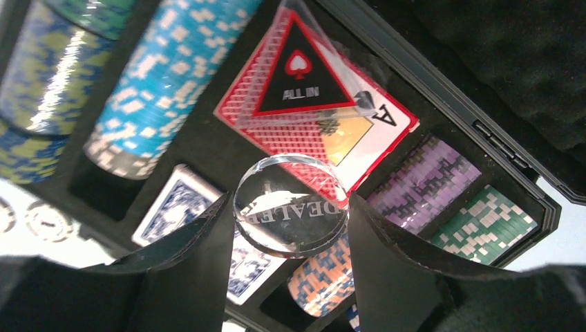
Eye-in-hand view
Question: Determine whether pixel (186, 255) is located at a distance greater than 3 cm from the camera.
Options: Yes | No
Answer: Yes

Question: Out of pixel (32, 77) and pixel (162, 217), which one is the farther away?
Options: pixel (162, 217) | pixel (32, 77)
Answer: pixel (162, 217)

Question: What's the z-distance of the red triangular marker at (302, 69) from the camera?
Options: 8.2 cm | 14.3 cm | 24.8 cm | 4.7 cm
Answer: 14.3 cm

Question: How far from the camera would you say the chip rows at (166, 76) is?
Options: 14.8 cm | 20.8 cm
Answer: 14.8 cm

